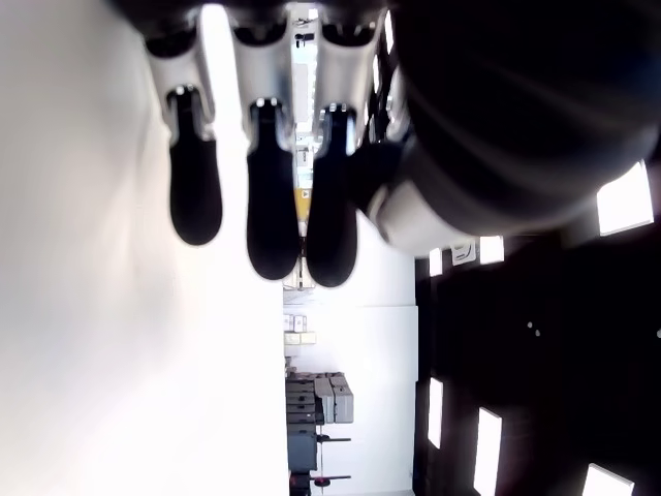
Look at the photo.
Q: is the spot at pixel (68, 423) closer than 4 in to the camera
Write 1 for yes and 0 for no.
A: 1
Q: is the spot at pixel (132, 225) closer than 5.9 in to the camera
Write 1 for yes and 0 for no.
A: 1
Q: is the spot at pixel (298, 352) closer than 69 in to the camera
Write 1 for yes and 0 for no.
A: 0
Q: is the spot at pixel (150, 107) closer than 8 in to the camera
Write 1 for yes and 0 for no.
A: 1
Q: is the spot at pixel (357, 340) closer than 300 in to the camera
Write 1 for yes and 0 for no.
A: 1
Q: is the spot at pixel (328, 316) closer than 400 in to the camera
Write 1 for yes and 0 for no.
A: 1
